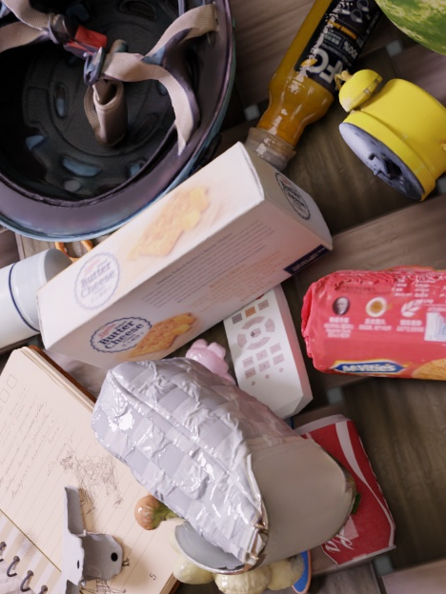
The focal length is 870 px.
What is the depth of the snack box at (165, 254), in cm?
66.0
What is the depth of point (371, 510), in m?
0.590
